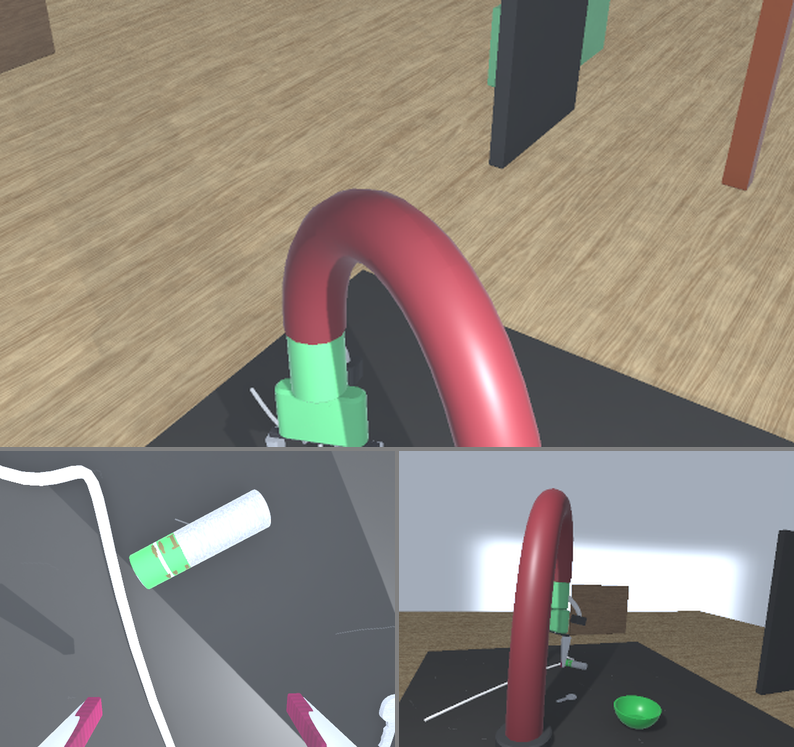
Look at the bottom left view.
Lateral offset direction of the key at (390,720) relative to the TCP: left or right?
Hmm, right.

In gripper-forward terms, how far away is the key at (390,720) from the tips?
About 0.040 m.

